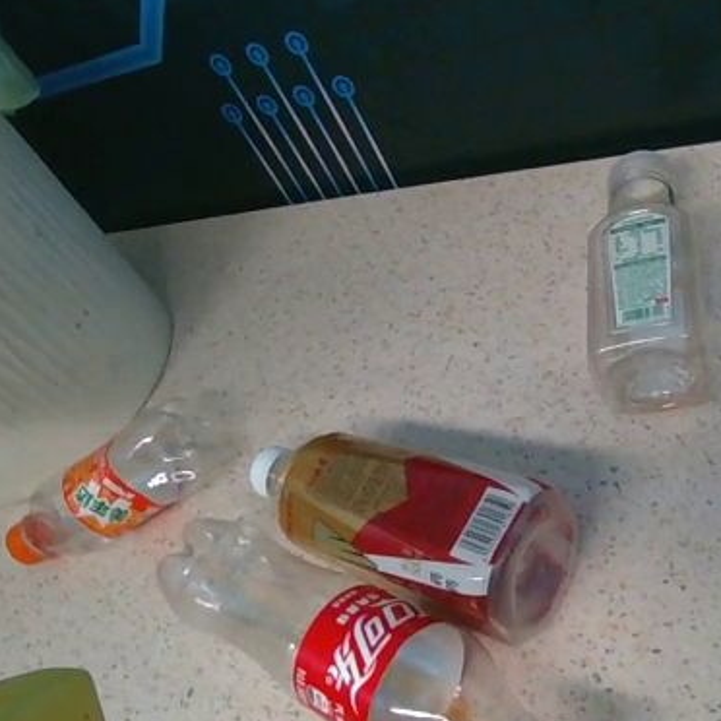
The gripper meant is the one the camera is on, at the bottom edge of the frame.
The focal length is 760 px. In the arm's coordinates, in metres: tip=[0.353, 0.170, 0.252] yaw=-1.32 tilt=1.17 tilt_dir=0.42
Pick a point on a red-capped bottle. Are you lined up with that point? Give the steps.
Red-capped bottle: pixel (365, 669)
Going straight down, the gripper lands: below the image
Error right in the image ≈ -0.115 m
Error up in the image ≈ 0.084 m
Image right, in the arm's axes = (cos(yaw), sin(yaw)) = (cos(-1.32), sin(-1.32)) = (0.248, -0.969)
Image up, in the arm's axes = (-sin(yaw), cos(yaw)) = (0.969, 0.248)
Move = error right · image right + error up · image up = -0.115 · (0.248, -0.969) + 0.084 · (0.969, 0.248) = (0.053, 0.132) m
Goal = tip + move = (0.353, 0.170) + (0.053, 0.132) = (0.406, 0.302) m
Distance to move = √(0.053² + 0.132²) = 0.142 m
Lined up (within 0.02 m)? 0.142 ≥ 0.02, so no
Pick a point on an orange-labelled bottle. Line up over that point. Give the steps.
Orange-labelled bottle: pixel (103, 495)
Going straight down, the gripper lands: below the image
Error right in the image ≈ -0.311 m
Error up in the image ≈ 0.223 m
Image right, in the arm's axes = (cos(yaw), sin(yaw)) = (cos(-1.32), sin(-1.32)) = (0.248, -0.969)
Image up, in the arm's axes = (-sin(yaw), cos(yaw)) = (0.969, 0.248)
Move = error right · image right + error up · image up = -0.311 · (0.248, -0.969) + 0.223 · (0.969, 0.248) = (0.139, 0.357) m
Goal = tip + move = (0.353, 0.170) + (0.139, 0.357) = (0.492, 0.527) m
Distance to move = √(0.139² + 0.357²) = 0.383 m
Lined up already (within 0.02 m)? 0.383 ≥ 0.02, so no
